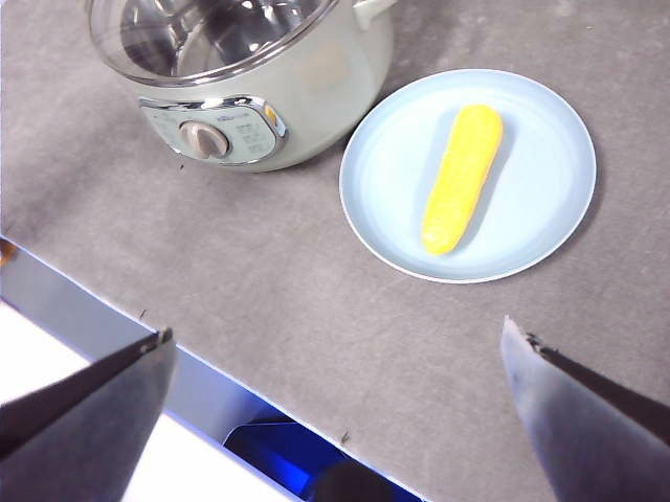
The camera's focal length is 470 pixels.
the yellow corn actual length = 5.1 inches
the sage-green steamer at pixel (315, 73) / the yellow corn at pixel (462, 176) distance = 5.4 inches
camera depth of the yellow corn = 14.3 inches
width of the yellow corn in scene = 1.4 inches
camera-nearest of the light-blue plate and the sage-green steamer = the sage-green steamer
